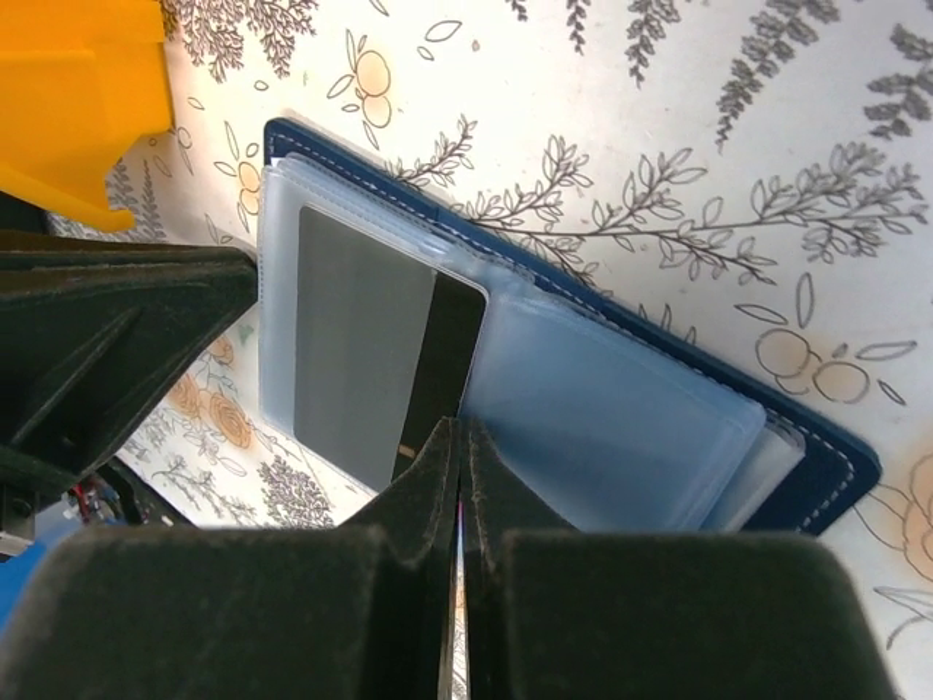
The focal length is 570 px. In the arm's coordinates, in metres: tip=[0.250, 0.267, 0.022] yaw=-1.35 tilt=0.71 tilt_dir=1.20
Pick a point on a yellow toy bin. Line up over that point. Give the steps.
Yellow toy bin: pixel (82, 61)
Where the gripper would land: (481, 415)
Error right in the picture ≈ -0.105 m
Error up in the picture ≈ 0.085 m
Picture right, in the arm's axes = (cos(yaw), sin(yaw)) = (cos(-1.35), sin(-1.35)) = (0.219, -0.976)
Picture up, in the arm's axes = (-sin(yaw), cos(yaw)) = (0.976, 0.219)
Move = error right × picture right + error up × picture up = -0.105 × (0.219, -0.976) + 0.085 × (0.976, 0.219) = (0.060, 0.121) m
Goal = tip + move = (0.250, 0.267) + (0.060, 0.121) = (0.310, 0.388) m
Length of the move = √(0.060² + 0.121²) = 0.135 m
Already lined up (within 0.02 m)? 0.135 ≥ 0.02, so no
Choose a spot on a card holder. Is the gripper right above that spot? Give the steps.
Card holder: pixel (837, 470)
Where the gripper would land: (481, 415)
Error right in the picture ≈ 0.079 m
Error up in the picture ≈ 0.020 m, after correcting for the viewing angle (in raw pixels, the point is below the landing spot)
Picture right, in the arm's axes = (cos(yaw), sin(yaw)) = (cos(-1.35), sin(-1.35)) = (0.219, -0.976)
Picture up, in the arm's axes = (-sin(yaw), cos(yaw)) = (0.976, 0.219)
Move = error right × picture right + error up × picture up = 0.079 × (0.219, -0.976) + 0.020 × (0.976, 0.219) = (0.037, -0.073) m
Goal = tip + move = (0.250, 0.267) + (0.037, -0.073) = (0.287, 0.194) m
Length of the move = √(0.037² + (-0.073)²) = 0.082 m
Lined up (within 0.02 m)? 0.082 ≥ 0.02, so no
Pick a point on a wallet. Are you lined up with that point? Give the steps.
Wallet: pixel (623, 423)
Where the gripper would land: (481, 415)
Error right in the picture ≈ 0.040 m
Error up in the picture ≈ 0.017 m
Picture right, in the arm's axes = (cos(yaw), sin(yaw)) = (cos(-1.35), sin(-1.35)) = (0.219, -0.976)
Picture up, in the arm's axes = (-sin(yaw), cos(yaw)) = (0.976, 0.219)
Move = error right × picture right + error up × picture up = 0.040 × (0.219, -0.976) + 0.017 × (0.976, 0.219) = (0.025, -0.035) m
Goal = tip + move = (0.250, 0.267) + (0.025, -0.035) = (0.275, 0.232) m
Length of the move = √(0.025² + (-0.035)²) = 0.043 m
Lined up (within 0.02 m)? 0.043 ≥ 0.02, so no
